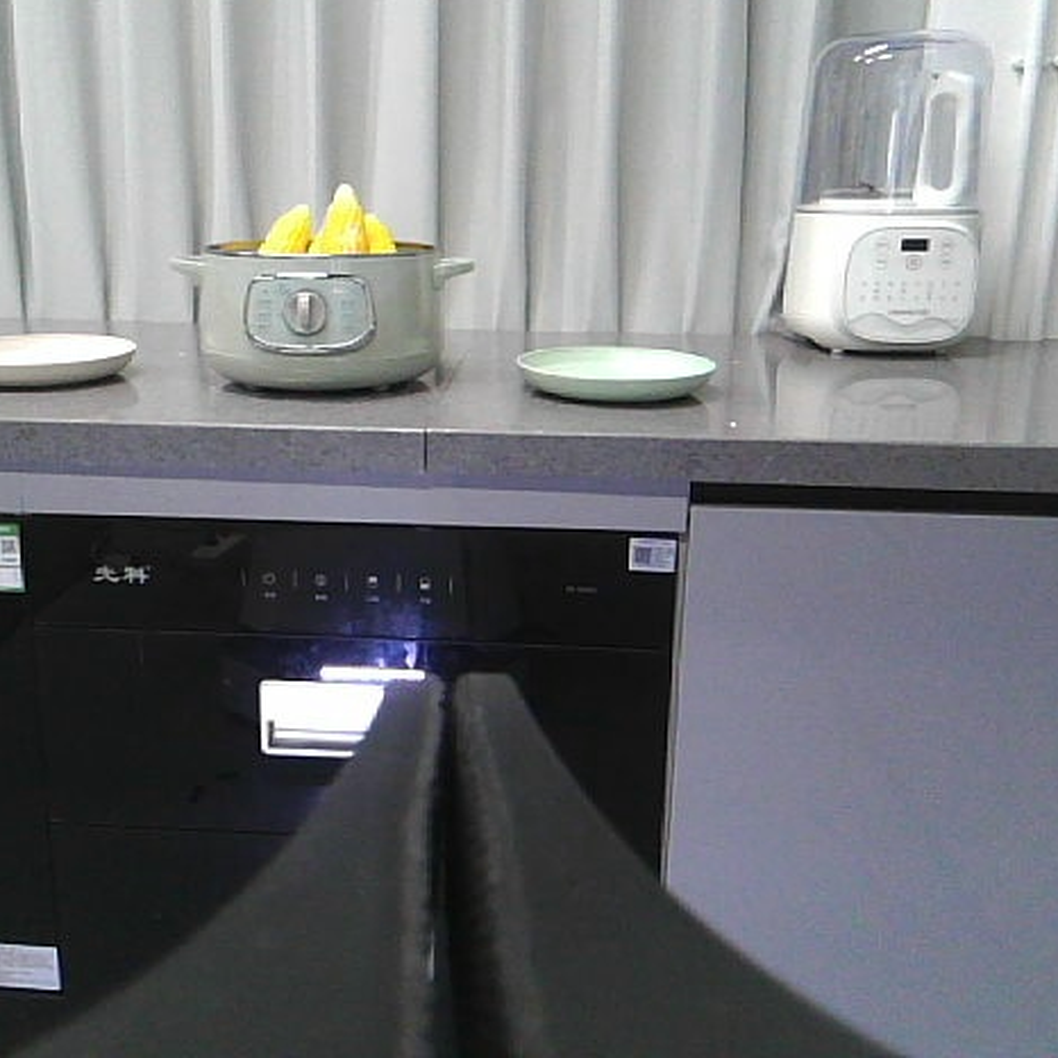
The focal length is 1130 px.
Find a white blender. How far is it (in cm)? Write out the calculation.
Location: (888, 219)
Edge pixels: (876, 351), (896, 34)
Size in pixels = sqrt((896 - 876)^2 + (351 - 34)^2) = 318 px
Actual size: about 36.3 cm
Distance from the camera = focal length * actual size / size in pixels = 1130 * 36.3 / 318 = 129.0 cm
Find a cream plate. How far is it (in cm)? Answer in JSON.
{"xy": [21, 366], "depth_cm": 107.8}
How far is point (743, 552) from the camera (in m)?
0.968
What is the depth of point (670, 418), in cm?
99.9
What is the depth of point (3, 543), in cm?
102.6
